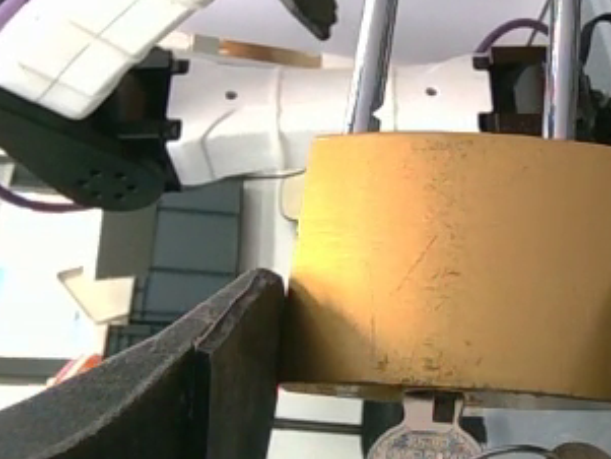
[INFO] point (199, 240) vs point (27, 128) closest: point (27, 128)
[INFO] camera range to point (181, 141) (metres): 0.54
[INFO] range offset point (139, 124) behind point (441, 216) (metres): 0.39
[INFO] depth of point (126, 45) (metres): 0.47
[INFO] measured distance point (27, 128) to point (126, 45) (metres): 0.08
